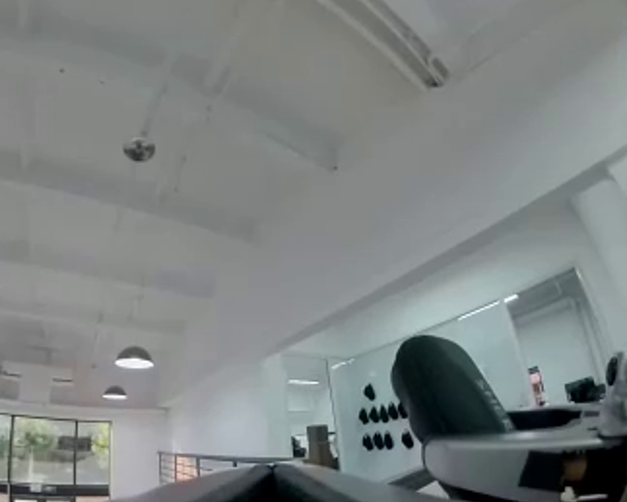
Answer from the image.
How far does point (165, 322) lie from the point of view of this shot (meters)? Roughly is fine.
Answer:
5.23
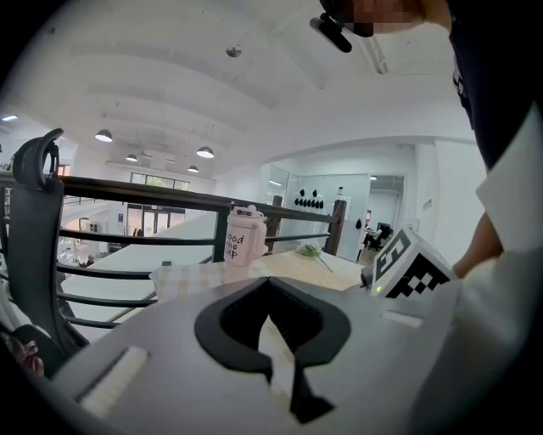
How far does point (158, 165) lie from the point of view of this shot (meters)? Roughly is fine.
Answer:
4.83
